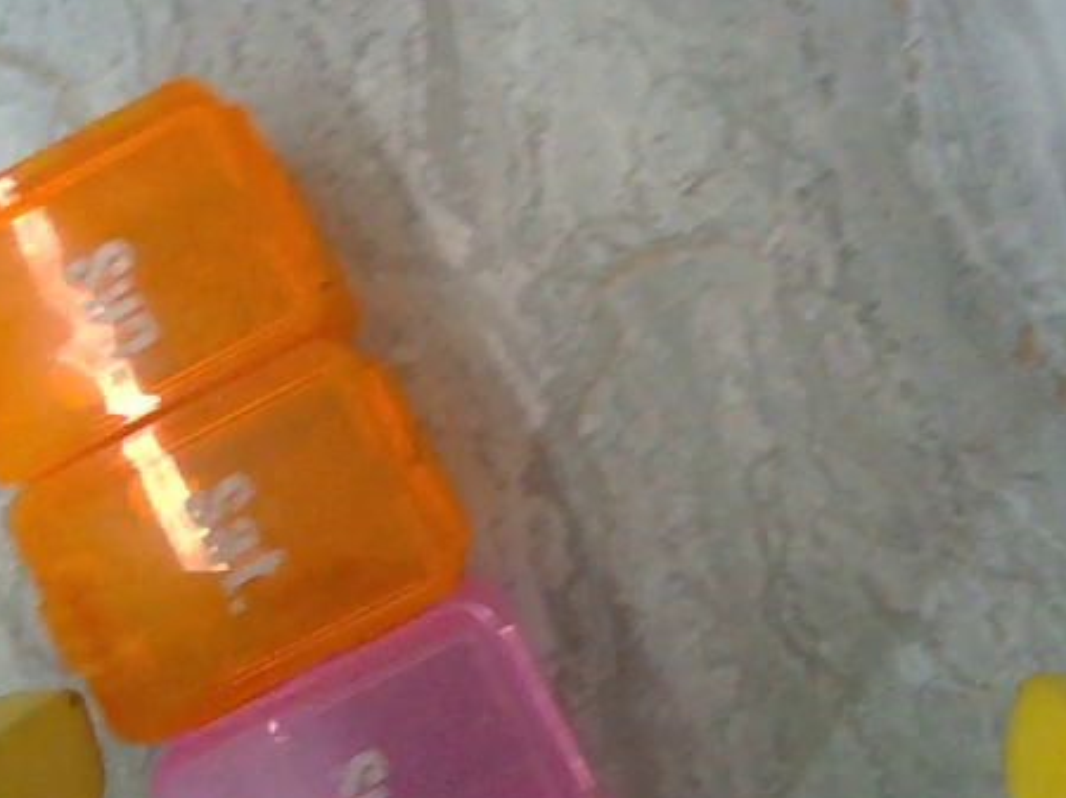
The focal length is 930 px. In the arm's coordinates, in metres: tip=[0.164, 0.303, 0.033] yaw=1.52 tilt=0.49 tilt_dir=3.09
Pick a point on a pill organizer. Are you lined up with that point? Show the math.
Pill organizer: at (401, 796)
Spot straight below the gripper: (553, 727)
Offset right in the image ≈ -0.015 m
Offset up in the image ≈ -0.005 m
Image right, in the arm's axes = (cos(yaw), sin(yaw)) = (cos(1.52), sin(1.52)) = (0.051, 0.999)
Image up, in the arm's axes = (-sin(yaw), cos(yaw)) = (-0.999, 0.051)
Move = offset right × image right + offset up × image up = -0.015 × (0.051, 0.999) + (-0.005) × (-0.999, 0.051) = (0.004, -0.015) m
Target = tip + move = (0.164, 0.303) + (0.004, -0.015) = (0.168, 0.288) m
Length of the move = √(0.004² + (-0.015)²) = 0.016 m
Lined up (within 0.02 m)? 0.016 < 0.02, so yes
